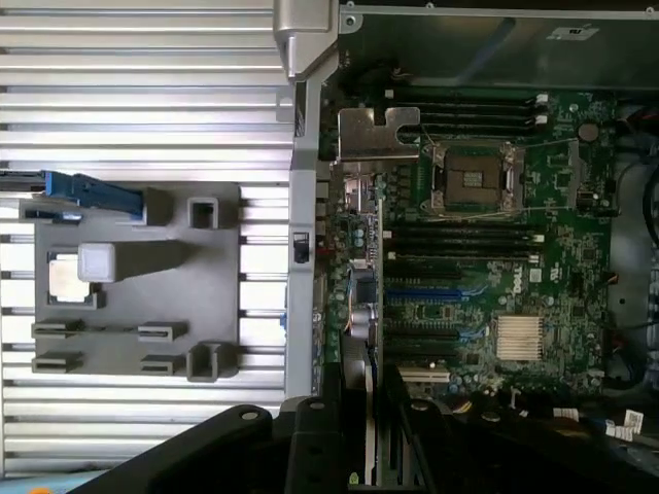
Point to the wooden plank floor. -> I can't see the wooden plank floor here.
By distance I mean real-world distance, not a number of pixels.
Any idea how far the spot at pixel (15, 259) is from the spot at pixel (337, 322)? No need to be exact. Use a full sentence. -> The straight-line distance between the spot at pixel (15, 259) and the spot at pixel (337, 322) is 0.36 m.
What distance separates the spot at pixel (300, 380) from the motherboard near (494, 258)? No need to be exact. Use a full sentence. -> The estimated distance from the motherboard near (494, 258) to the spot at pixel (300, 380) is 0.24 m.
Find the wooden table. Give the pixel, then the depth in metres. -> I'd need a view that shows the wooden table, and this one doesn't.
